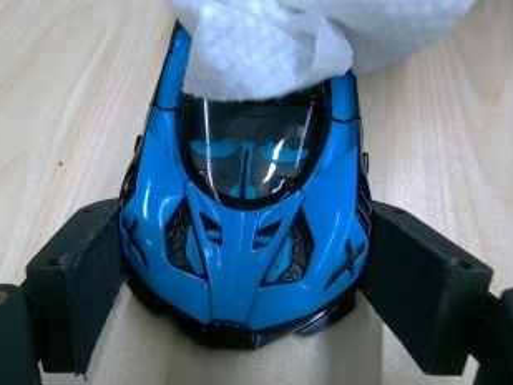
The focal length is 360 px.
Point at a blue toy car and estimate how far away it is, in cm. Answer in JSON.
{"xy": [246, 204], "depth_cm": 8.6}
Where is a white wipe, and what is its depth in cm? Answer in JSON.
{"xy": [271, 45], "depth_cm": 8.1}
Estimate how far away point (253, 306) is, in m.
0.080
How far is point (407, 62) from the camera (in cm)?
14.3
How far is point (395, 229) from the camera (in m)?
0.076
